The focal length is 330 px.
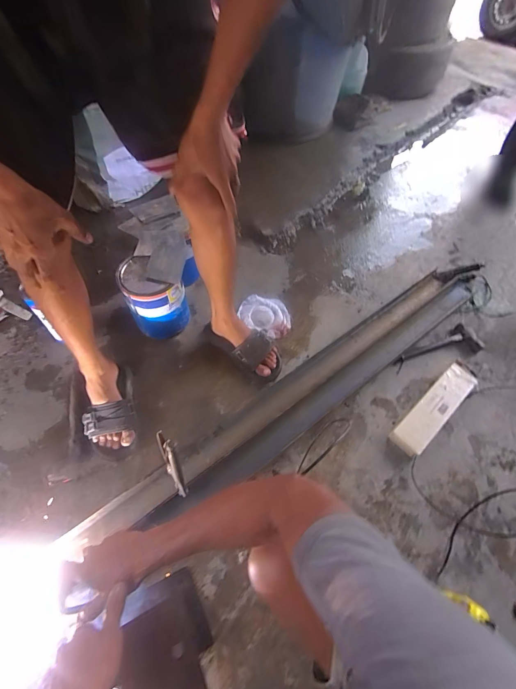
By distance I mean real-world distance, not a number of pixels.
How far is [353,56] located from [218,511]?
6.654ft

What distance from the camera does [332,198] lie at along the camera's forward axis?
1.413 m

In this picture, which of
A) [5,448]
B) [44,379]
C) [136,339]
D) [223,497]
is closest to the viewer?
[223,497]

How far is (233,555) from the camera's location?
705 mm

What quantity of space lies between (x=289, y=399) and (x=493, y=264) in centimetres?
90.9

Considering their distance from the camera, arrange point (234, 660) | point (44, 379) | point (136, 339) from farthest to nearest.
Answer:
point (136, 339) → point (44, 379) → point (234, 660)

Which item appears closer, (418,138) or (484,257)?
(484,257)

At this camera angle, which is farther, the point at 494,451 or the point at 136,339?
the point at 136,339

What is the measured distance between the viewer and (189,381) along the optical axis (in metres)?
0.934

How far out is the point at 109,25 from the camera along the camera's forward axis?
0.383 metres

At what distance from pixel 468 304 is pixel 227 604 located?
3.593ft

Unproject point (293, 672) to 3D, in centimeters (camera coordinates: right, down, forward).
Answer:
(6.3, 58.7, 58.8)

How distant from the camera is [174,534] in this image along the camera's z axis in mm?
461

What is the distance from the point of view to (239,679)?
1.946ft

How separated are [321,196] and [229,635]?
1.454 meters

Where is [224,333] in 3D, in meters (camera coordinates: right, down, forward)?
(-0.098, -0.031, 0.948)

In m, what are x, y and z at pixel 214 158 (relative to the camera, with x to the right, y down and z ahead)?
(-0.063, -0.272, 0.481)

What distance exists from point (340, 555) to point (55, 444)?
768mm

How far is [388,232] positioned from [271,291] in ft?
1.879

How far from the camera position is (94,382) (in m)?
0.787

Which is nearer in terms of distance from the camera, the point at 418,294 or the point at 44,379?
the point at 44,379

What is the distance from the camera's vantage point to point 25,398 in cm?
87.1

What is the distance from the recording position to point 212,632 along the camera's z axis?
2.052 feet
